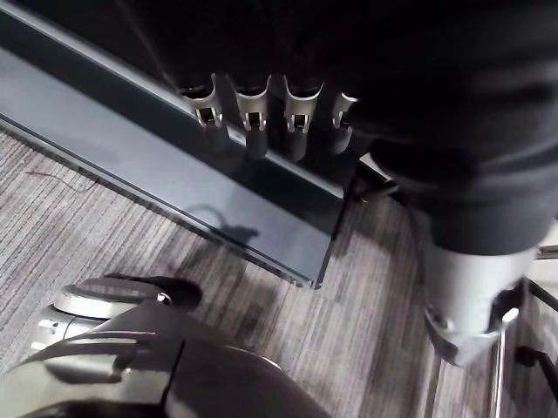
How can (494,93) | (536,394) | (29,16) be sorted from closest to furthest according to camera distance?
(494,93) < (29,16) < (536,394)

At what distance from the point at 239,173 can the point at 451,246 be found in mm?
474

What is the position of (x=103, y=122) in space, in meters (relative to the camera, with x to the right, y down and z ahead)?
(-0.315, -0.162, 0.455)

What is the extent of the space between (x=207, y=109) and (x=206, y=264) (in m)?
0.513

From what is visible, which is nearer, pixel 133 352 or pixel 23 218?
pixel 133 352

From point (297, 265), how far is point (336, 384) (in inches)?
13.32

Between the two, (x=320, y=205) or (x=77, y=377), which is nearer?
(x=77, y=377)

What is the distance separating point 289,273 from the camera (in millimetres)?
508

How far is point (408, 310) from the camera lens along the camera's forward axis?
766mm

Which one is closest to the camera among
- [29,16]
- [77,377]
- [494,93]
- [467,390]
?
[494,93]

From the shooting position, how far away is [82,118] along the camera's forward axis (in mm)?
444

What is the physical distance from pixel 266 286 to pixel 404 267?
43.6cm

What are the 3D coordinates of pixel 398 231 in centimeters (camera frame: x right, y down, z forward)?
(34.6, 4.4, 83.4)

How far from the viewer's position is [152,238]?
1.866ft

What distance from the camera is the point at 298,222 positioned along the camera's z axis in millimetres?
541

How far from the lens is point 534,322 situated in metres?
0.991

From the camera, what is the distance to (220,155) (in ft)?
1.695

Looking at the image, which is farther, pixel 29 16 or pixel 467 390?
pixel 467 390

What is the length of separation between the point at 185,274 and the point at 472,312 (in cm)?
56.8

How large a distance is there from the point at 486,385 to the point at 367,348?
444mm

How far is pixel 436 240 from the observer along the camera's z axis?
8.0cm

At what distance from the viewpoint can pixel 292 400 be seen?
12.5 centimetres

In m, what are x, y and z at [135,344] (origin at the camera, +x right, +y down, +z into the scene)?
(-0.083, 0.069, 0.145)
